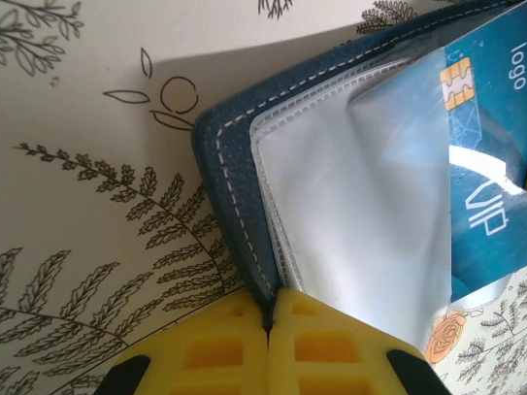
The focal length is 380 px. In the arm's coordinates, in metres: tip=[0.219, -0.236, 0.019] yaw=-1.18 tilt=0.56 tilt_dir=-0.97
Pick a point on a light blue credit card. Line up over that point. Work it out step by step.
Light blue credit card: pixel (502, 156)
Spot straight below the gripper: (253, 294)
Error right in the picture ≈ 0.067 m
Error up in the picture ≈ 0.032 m
Picture right, in the arm's axes = (cos(yaw), sin(yaw)) = (cos(-1.18), sin(-1.18)) = (0.381, -0.925)
Picture up, in the arm's axes = (-sin(yaw), cos(yaw)) = (0.925, 0.381)
Move = error right × picture right + error up × picture up = 0.067 × (0.381, -0.925) + 0.032 × (0.925, 0.381) = (0.055, -0.050) m
New position = tip + move = (0.219, -0.236) + (0.055, -0.050) = (0.274, -0.286) m
Length of the move = √(0.055² + (-0.050)²) = 0.074 m
Lined up before moving (within 0.02 m)? 0.074 ≥ 0.02, so no
